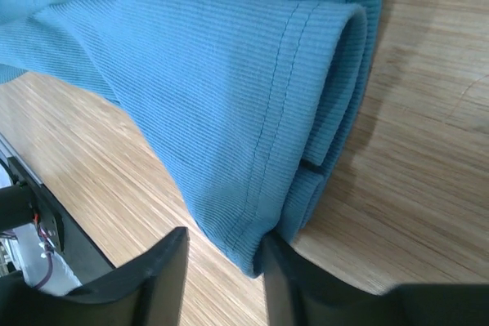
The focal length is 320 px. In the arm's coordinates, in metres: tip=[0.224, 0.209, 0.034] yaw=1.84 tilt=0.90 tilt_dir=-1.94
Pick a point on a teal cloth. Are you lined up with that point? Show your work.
Teal cloth: pixel (242, 90)
Where the gripper would land, going straight down: (222, 234)
Offset right in the image ~ 0.014 m
Offset up in the image ~ 0.065 m
Image right, in the arm's axes = (cos(yaw), sin(yaw)) = (cos(1.84), sin(1.84)) = (-0.266, 0.964)
Image up, in the arm's axes = (-sin(yaw), cos(yaw)) = (-0.964, -0.266)
Move = offset right * image right + offset up * image up = 0.014 * (-0.266, 0.964) + 0.065 * (-0.964, -0.266) = (-0.066, -0.004) m
Goal = tip + move = (0.224, 0.209) + (-0.066, -0.004) = (0.158, 0.205) m
Length of the move = sqrt((-0.066)**2 + (-0.004)**2) = 0.066 m
Lined up (within 0.02 m)? 0.066 >= 0.02, so no
